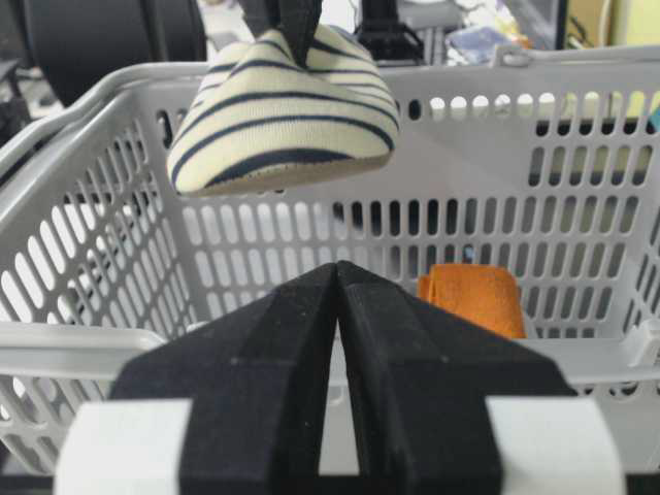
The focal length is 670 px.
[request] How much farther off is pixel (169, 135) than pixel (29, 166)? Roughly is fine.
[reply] Roughly 12 cm farther from the camera.
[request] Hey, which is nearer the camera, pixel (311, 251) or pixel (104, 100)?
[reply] That would be pixel (104, 100).
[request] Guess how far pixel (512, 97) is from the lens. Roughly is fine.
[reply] That's 40 cm.
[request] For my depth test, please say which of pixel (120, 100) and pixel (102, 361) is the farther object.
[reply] Pixel (120, 100), it's more distant.
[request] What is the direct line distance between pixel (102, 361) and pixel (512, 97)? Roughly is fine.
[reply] They're about 28 cm apart.
